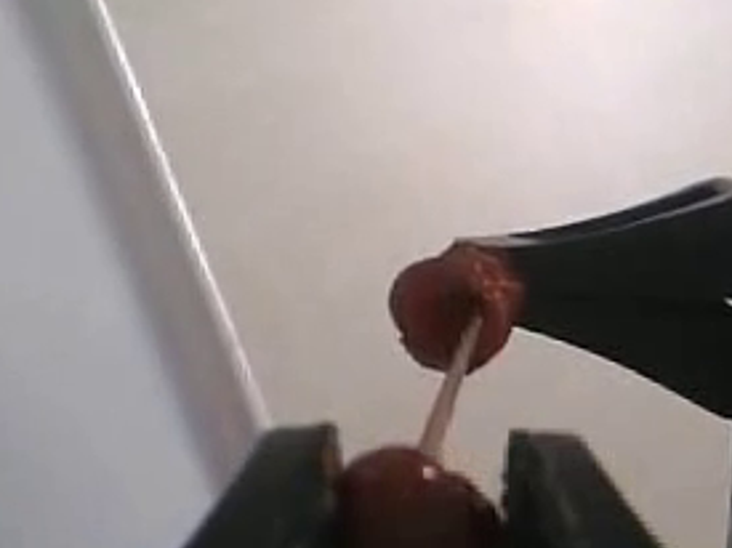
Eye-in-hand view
The distance from the camera to pixel <70, 448> is 35.7 cm.
From where the picture was taken, pixel <704, 315> is about 25.0 cm away.
Pixel <472, 395> lies at roughly 46.0 cm from the camera.
From the lens, pixel <469, 530> is about 11.1 cm away.
Given pixel <232, 198> and pixel <626, 461>, the farther one from the lens is pixel <626, 461>.
Pixel <443, 97> lies at roughly 46.1 cm from the camera.
Straight-line distance, pixel <232, 198> to pixel <704, 315>: 18.5 cm.
The real-world distance between pixel <626, 461> and pixel <443, 97> is approximately 16.3 cm.
